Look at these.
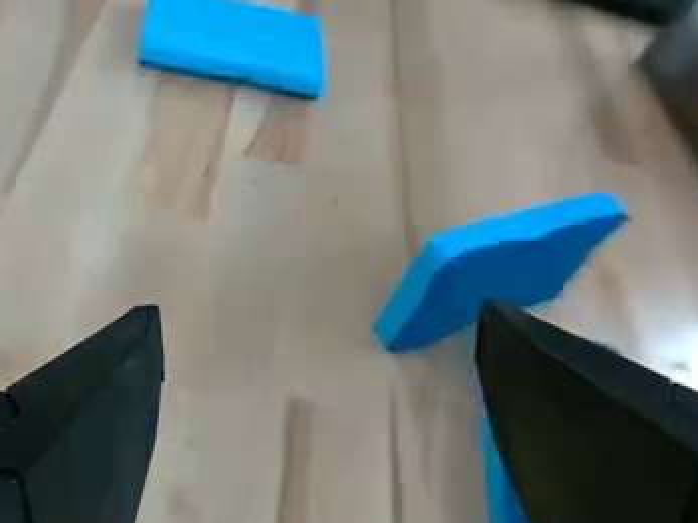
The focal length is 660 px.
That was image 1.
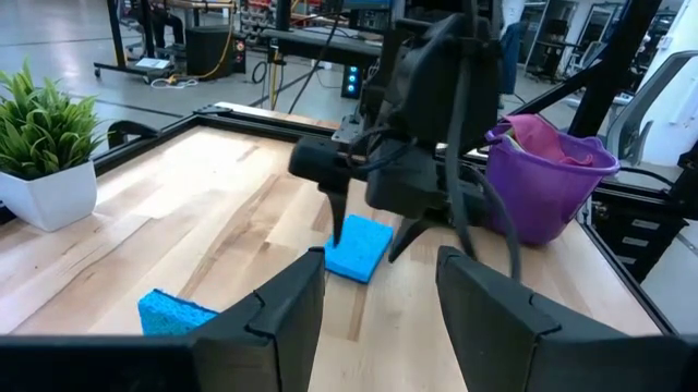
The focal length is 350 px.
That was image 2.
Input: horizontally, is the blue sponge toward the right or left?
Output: left
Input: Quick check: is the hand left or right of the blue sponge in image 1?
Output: right
